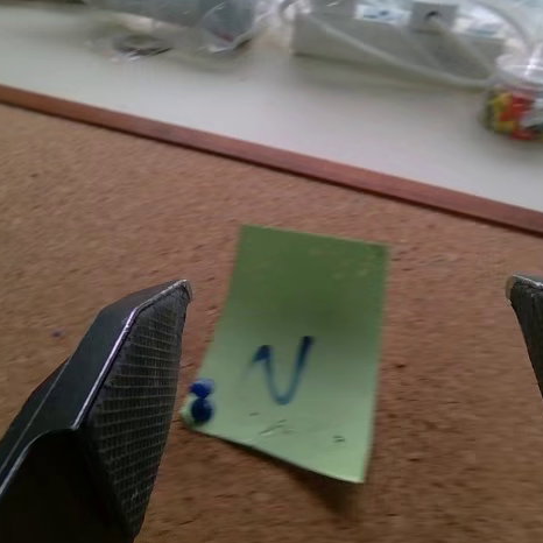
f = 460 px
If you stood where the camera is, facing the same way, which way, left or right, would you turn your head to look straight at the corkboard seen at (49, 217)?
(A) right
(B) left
B

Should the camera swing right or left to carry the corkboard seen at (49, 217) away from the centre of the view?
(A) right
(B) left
A

